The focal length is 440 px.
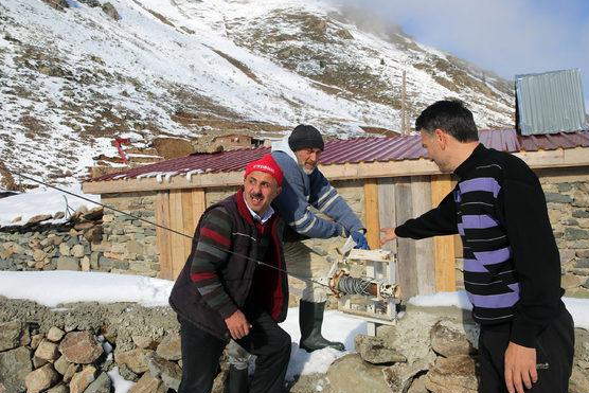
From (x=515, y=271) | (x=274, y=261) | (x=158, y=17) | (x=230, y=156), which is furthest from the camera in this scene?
(x=158, y=17)

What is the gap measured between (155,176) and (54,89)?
27714mm

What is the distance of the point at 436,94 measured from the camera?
183ft

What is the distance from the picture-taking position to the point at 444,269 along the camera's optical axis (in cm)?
666

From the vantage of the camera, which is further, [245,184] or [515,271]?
[245,184]

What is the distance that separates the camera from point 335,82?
59358mm

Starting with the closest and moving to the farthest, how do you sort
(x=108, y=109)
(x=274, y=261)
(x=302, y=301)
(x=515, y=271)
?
1. (x=515, y=271)
2. (x=274, y=261)
3. (x=302, y=301)
4. (x=108, y=109)

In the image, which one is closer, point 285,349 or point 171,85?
point 285,349

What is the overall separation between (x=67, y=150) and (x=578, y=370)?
24.7 m

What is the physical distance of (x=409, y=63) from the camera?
69180 mm

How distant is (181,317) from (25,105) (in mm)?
29734

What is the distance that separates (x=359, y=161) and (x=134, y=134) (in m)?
23.3

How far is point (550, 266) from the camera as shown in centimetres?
178

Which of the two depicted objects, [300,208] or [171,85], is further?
[171,85]

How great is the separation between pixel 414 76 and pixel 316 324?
64.6m

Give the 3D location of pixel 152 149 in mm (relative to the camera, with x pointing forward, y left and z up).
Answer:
(21384, 7009, 2292)

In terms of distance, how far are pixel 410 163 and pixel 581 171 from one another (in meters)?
2.22

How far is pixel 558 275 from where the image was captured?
1813 millimetres

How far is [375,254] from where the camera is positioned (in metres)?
3.15

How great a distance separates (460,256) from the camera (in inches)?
258

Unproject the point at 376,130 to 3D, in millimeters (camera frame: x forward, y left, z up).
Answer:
(34858, -6515, 5222)

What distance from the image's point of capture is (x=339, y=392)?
3.13m

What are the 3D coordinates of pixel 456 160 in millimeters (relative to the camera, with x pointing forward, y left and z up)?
(2121, -779, 174)
